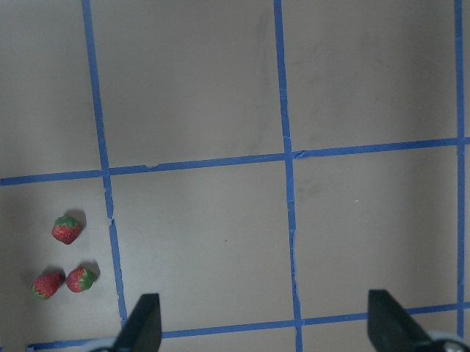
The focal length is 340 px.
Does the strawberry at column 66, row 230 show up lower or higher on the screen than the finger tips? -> In the frame, the strawberry at column 66, row 230 appears higher than the finger tips.
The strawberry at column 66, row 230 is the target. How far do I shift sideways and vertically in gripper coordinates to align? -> Shift 22.9 centimeters to the left and 3.8 centimeters down.
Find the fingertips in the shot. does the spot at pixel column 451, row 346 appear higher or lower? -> In the shot, the spot at pixel column 451, row 346 appears lower than the fingertips.
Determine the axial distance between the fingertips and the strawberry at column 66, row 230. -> About 26.5 centimeters along the axis.
